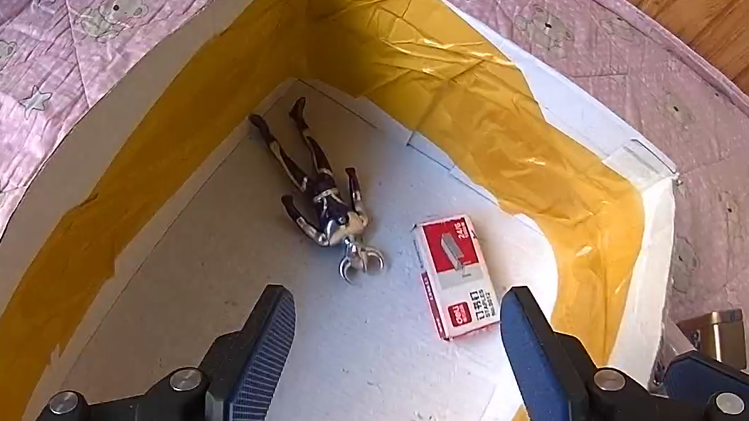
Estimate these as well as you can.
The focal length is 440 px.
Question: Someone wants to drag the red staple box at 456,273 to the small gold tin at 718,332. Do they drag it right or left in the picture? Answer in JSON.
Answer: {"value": "right"}

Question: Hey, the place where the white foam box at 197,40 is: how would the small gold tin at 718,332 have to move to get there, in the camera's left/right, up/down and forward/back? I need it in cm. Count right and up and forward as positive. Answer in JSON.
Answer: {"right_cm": -33.0, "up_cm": 17.5, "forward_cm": -8.7}

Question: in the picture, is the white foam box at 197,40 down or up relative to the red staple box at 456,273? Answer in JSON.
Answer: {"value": "up"}

